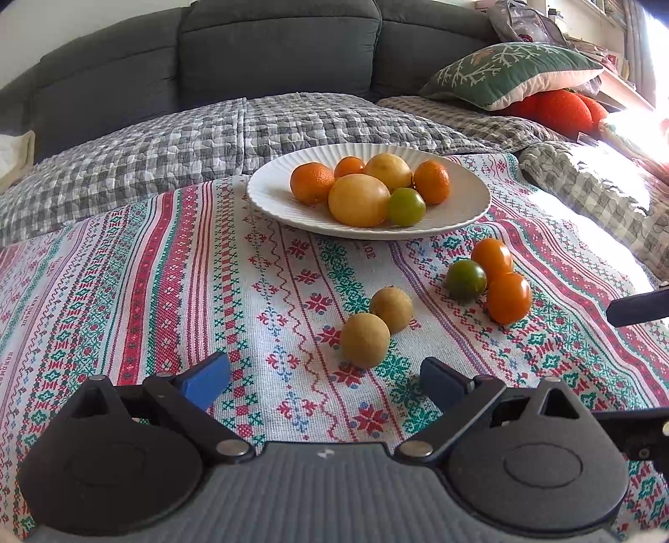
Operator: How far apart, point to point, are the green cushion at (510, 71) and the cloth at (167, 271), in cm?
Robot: 65.1
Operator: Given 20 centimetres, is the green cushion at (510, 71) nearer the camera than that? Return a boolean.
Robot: false
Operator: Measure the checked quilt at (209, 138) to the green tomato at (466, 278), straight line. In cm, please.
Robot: 35.0
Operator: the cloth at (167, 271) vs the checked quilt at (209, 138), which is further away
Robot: checked quilt
